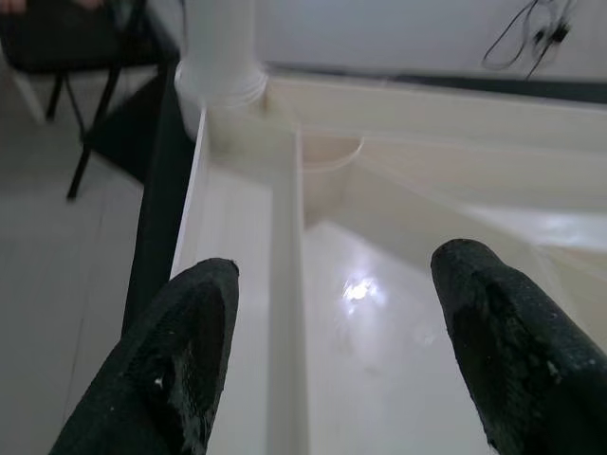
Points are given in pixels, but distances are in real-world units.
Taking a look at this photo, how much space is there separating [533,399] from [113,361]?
2.64 inches

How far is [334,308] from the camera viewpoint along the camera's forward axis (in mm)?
215

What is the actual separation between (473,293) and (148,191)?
0.751 feet

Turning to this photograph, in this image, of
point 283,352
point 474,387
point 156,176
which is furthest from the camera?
point 156,176

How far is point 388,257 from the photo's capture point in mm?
245

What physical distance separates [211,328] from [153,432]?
0.024 metres

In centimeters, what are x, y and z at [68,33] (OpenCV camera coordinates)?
(-54.7, -44.1, 89.1)

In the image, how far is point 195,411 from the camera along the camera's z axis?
2.77 inches

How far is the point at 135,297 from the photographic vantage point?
209 millimetres

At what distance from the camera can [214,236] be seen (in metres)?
0.230

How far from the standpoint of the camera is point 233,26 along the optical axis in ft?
0.758

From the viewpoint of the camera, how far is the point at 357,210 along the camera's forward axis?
0.265 m

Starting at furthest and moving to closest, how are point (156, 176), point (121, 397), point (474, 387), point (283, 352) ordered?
point (156, 176) → point (283, 352) → point (474, 387) → point (121, 397)

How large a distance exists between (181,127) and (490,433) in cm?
28.0

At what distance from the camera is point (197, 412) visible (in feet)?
0.235

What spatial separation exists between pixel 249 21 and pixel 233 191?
0.108m

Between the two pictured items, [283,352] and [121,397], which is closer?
[121,397]

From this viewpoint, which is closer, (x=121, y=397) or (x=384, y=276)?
(x=121, y=397)

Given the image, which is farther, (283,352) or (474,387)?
(283,352)

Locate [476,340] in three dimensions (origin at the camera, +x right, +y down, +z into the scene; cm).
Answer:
(3.5, 2.4, 7.7)

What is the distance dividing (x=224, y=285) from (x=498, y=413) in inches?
2.39

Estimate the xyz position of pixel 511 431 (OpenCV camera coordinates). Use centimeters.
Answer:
(3.6, 3.7, 6.7)

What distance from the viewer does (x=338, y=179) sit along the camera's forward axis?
0.260 meters
